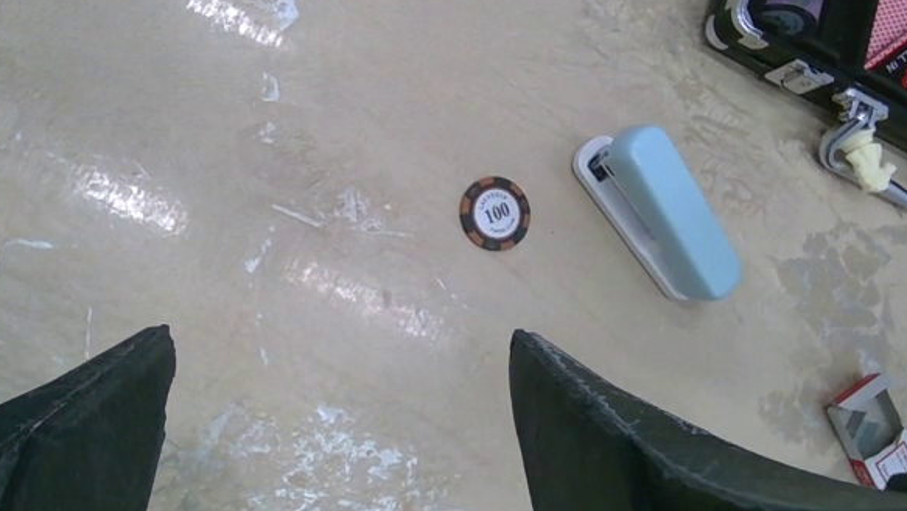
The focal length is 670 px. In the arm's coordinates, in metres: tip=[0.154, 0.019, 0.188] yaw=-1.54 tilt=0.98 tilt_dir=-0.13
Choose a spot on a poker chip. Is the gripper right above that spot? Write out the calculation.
Poker chip: at (492, 204)
Spot straight below the gripper: (266, 326)
Offset right in the picture ~ 0.118 m
Offset up in the picture ~ 0.063 m
Picture right, in the arm's axes = (cos(yaw), sin(yaw)) = (cos(-1.54), sin(-1.54)) = (0.031, -1.000)
Picture up, in the arm's axes = (-sin(yaw), cos(yaw)) = (1.000, 0.031)
Move = offset right * picture right + offset up * picture up = 0.118 * (0.031, -1.000) + 0.063 * (1.000, 0.031) = (0.067, -0.116) m
New position = tip + move = (0.154, 0.019) + (0.067, -0.116) = (0.221, -0.097) m
Length of the move = sqrt(0.067**2 + (-0.116)**2) = 0.134 m
Lined up (within 0.02 m)? 0.134 >= 0.02, so no
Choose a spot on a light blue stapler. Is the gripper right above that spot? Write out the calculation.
Light blue stapler: at (630, 169)
Spot straight below the gripper: (266, 326)
Offset right in the picture ~ 0.173 m
Offset up in the picture ~ 0.078 m
Picture right, in the arm's axes = (cos(yaw), sin(yaw)) = (cos(-1.54), sin(-1.54)) = (0.031, -1.000)
Picture up, in the arm's axes = (-sin(yaw), cos(yaw)) = (1.000, 0.031)
Move = offset right * picture right + offset up * picture up = 0.173 * (0.031, -1.000) + 0.078 * (1.000, 0.031) = (0.083, -0.171) m
New position = tip + move = (0.154, 0.019) + (0.083, -0.171) = (0.237, -0.152) m
Length of the move = sqrt(0.083**2 + (-0.171)**2) = 0.190 m
Lined up (within 0.02 m)? 0.190 >= 0.02, so no
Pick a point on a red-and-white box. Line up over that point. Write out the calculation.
Red-and-white box: at (878, 441)
Spot straight below the gripper: (266, 326)
Offset right in the picture ~ 0.370 m
Offset up in the picture ~ -0.071 m
Picture right, in the arm's axes = (cos(yaw), sin(yaw)) = (cos(-1.54), sin(-1.54)) = (0.031, -1.000)
Picture up, in the arm's axes = (-sin(yaw), cos(yaw)) = (1.000, 0.031)
Move = offset right * picture right + offset up * picture up = 0.370 * (0.031, -1.000) + (-0.071) * (1.000, 0.031) = (-0.060, -0.372) m
New position = tip + move = (0.154, 0.019) + (-0.060, -0.372) = (0.094, -0.353) m
Length of the move = sqrt((-0.060)**2 + (-0.372)**2) = 0.377 m
Lined up before the move (within 0.02 m)? 0.377 >= 0.02, so no
